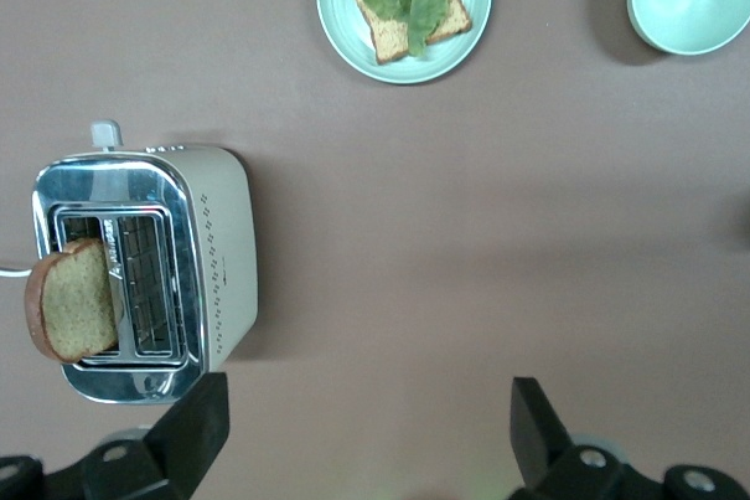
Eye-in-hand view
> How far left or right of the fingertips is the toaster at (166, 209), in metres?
0.205 metres left.
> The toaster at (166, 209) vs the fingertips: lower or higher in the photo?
Higher.
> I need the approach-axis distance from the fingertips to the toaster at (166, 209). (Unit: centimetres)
28.0 centimetres.
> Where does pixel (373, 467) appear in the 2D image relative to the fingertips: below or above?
Below.
